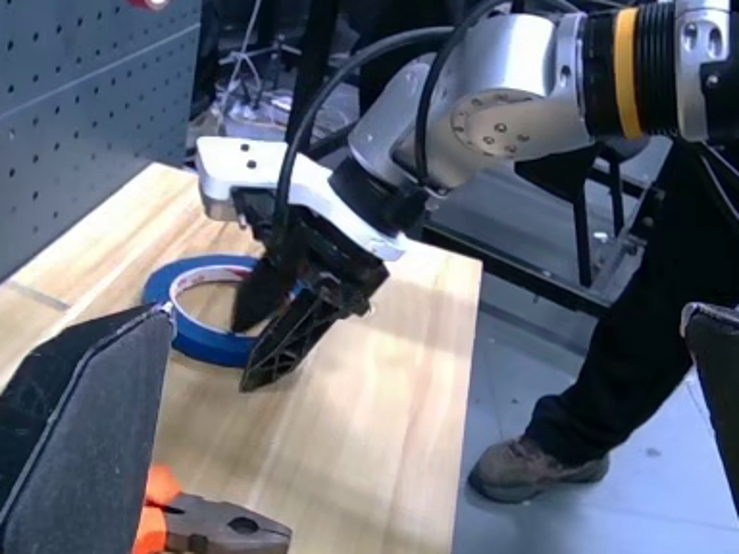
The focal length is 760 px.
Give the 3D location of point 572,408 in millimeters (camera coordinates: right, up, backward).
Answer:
(315, -206, -1177)

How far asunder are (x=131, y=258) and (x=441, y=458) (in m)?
0.251

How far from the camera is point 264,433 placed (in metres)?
0.390

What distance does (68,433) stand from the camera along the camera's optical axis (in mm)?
70

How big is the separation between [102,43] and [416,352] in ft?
0.966

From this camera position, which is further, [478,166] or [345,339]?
[345,339]

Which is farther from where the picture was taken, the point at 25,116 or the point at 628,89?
the point at 25,116

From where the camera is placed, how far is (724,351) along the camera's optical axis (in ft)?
0.317

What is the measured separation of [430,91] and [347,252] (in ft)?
0.291

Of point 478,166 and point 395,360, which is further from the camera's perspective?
point 395,360

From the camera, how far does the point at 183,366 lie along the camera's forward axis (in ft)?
1.387

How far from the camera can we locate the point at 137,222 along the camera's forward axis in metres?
0.549

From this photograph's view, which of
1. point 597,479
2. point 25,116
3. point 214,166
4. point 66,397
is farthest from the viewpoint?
point 597,479

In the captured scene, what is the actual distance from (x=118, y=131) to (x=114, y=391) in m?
0.529

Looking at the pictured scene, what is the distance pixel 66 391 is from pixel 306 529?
0.290 metres

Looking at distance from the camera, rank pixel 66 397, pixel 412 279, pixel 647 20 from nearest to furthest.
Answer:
pixel 66 397 → pixel 647 20 → pixel 412 279

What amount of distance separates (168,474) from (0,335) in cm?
14.2

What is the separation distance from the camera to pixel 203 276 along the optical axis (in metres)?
0.500

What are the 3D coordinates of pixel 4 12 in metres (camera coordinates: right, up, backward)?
(-0.189, 0.138, -0.392)

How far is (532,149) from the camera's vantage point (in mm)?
365

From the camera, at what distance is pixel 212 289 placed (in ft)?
1.638

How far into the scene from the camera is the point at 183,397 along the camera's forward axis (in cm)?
40.2

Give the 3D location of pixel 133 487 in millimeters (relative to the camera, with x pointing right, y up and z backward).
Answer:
(-28, -25, -90)
